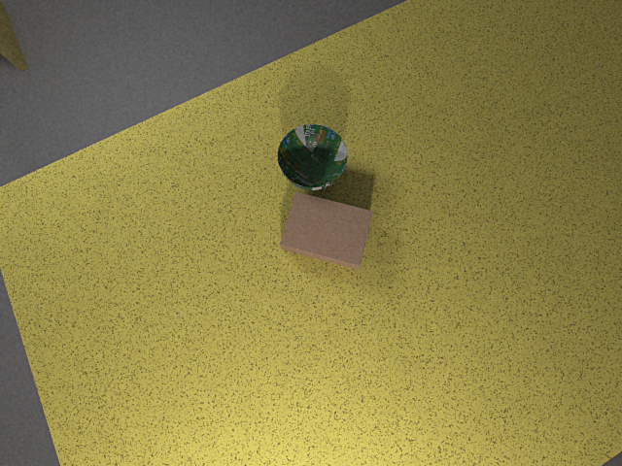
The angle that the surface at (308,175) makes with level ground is 1°.
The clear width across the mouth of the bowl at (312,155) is 15.2cm.
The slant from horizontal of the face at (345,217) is 0°.
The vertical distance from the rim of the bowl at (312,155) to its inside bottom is 7.6cm.
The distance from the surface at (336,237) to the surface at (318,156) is 22.1cm.
